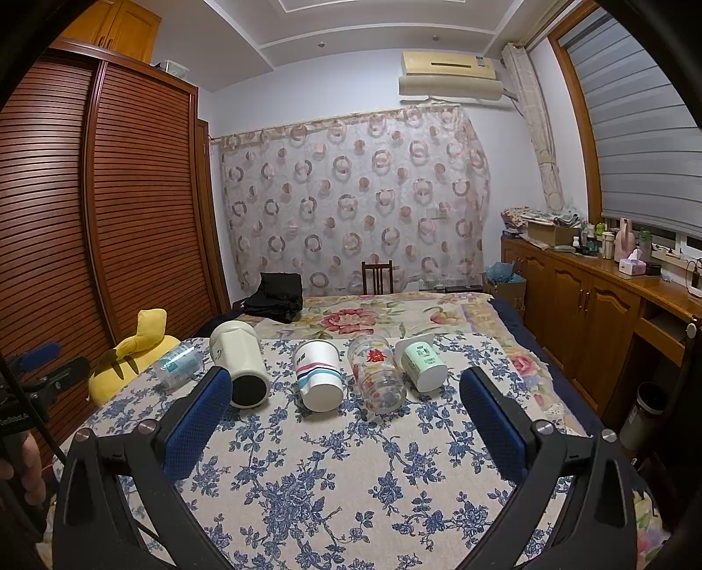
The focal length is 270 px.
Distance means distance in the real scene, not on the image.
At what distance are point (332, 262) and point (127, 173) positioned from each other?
171.7cm

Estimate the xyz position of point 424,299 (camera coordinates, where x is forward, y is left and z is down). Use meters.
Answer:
(1.428, -0.436, 0.027)

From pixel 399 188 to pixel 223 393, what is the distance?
2.150m

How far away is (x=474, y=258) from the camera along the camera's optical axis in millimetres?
2044

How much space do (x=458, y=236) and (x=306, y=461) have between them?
2123mm

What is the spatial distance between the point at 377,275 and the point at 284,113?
1.647 meters

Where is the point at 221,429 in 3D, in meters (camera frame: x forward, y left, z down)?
(0.296, 0.160, 0.178)

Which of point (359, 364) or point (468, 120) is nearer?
point (359, 364)

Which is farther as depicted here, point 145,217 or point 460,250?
point 460,250

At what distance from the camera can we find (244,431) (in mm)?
296

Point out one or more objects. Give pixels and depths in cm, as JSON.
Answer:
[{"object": "striped paper cup", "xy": [318, 375], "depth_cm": 32.2}, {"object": "cream mug", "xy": [238, 363], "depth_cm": 33.2}, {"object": "mint green cup", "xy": [421, 364], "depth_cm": 33.0}]

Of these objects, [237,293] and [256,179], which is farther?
[237,293]

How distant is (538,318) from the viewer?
141.8 cm

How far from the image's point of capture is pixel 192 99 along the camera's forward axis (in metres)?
1.063

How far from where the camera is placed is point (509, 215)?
1802 millimetres

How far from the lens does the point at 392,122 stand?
183.7 cm

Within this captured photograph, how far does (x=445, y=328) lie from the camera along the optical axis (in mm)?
1067

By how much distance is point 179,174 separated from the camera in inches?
43.59
